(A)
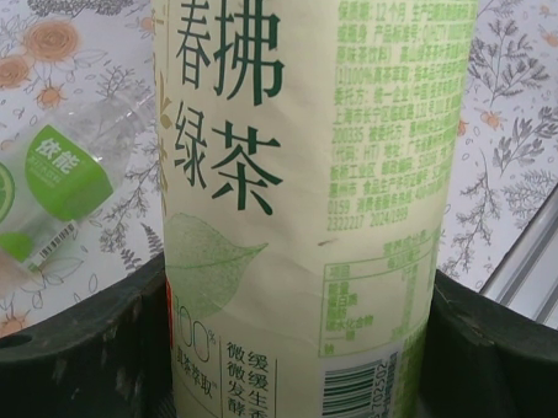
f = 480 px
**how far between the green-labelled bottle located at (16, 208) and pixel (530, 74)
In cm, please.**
Roughly 45.5 centimeters.

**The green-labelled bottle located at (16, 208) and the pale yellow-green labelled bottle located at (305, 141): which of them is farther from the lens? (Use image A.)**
The green-labelled bottle.

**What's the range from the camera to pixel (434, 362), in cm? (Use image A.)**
Roughly 9.0 centimeters.

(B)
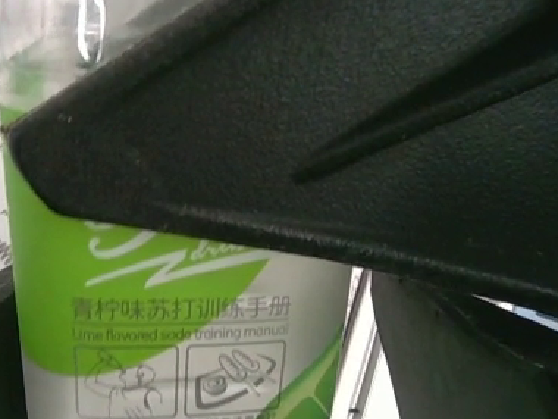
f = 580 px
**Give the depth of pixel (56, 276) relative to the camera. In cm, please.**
Roughly 8.0 centimeters.

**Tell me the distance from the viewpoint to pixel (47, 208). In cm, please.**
Roughly 7.6 centimeters.

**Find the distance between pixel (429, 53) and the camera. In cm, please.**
Roughly 6.7 centimeters.

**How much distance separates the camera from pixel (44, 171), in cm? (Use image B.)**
Roughly 6.8 centimeters.

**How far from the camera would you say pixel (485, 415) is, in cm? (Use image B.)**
Roughly 8.7 centimeters.

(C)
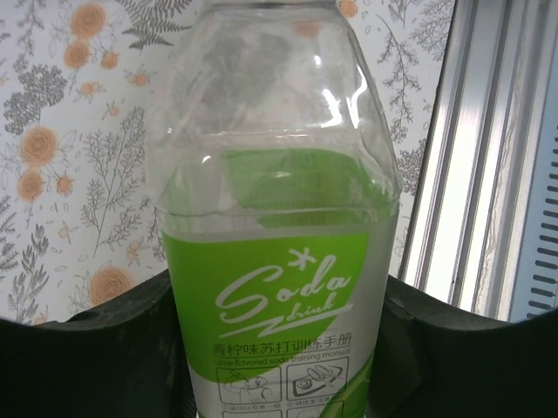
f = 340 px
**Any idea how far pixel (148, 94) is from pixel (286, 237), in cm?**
Roughly 33.5 centimeters.

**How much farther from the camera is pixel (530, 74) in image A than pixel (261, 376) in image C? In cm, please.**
38.5 centimeters.

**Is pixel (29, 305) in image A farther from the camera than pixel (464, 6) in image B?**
Yes.

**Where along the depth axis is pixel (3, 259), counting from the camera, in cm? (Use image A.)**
Roughly 27.3 centimeters.

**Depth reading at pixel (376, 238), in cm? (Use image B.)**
Roughly 7.5 centimeters.

